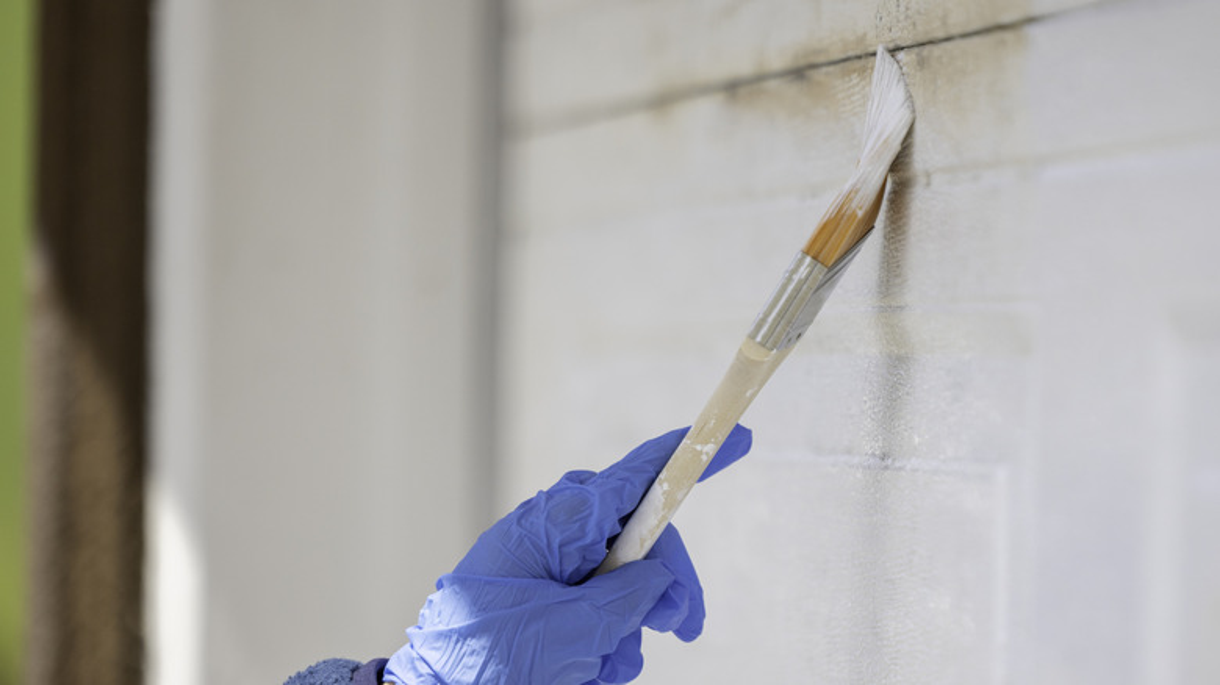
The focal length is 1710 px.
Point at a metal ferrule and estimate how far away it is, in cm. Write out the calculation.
Pixel: (798, 299)
Opposite edges: (760, 344), (870, 230)
Size in pixels = √((870 - 760)² + (344 - 230)²) = 158 px
True size ≈ 5.4 cm
Depth = focal length × true size / size in pixels = 1710 × 5.4 / 158 = 58.4 cm
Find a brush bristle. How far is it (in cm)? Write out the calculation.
Pixel: (870, 164)
Opposite edges: (829, 265), (901, 69)
Size in pixels = √((901 - 829)² + (265 - 69)²) = 209 px
True size ≈ 7.4 cm
Depth = focal length × true size / size in pixels = 1710 × 7.4 / 209 = 60.5 cm
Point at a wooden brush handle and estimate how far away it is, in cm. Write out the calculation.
Pixel: (693, 452)
Opposite edges: (599, 574), (765, 349)
Size in pixels = √((765 - 599)² + (574 - 349)²) = 280 px
True size ≈ 9.7 cm
Depth = focal length × true size / size in pixels = 1710 × 9.7 / 280 = 59.2 cm
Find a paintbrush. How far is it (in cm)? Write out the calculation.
Pixel: (779, 310)
Opposite edges: (601, 573), (906, 85)
Size in pixels = √((906 - 601)² + (573 - 85)²) = 575 px
True size ≈ 19.9 cm
Depth = focal length × true size / size in pixels = 1710 × 19.9 / 575 = 59.2 cm
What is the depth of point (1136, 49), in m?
0.563
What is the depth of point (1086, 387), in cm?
57.9
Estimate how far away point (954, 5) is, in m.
0.626
